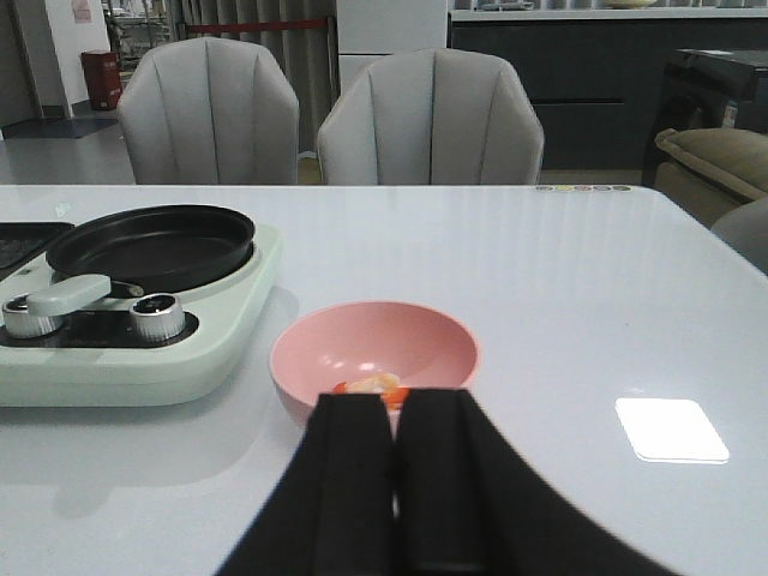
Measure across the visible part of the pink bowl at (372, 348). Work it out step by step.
Actual size ≈ 13.2 cm
Opposite edges: (271, 374), (468, 330)
Size in pixels = sqrt((468 - 271)^2 + (374 - 330)^2) = 202 px
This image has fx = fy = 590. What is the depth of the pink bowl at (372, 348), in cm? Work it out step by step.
Depth = focal length * actual size / size in pixels = 590 * 13.2 / 202 = 38.6 cm
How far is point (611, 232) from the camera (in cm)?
71.4
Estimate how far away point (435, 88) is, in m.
1.329
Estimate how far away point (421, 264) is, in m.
0.638
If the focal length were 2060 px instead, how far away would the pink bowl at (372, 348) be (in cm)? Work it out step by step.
Depth = focal length * actual size / size in pixels = 2060 * 13.2 / 202 = 134.6 cm
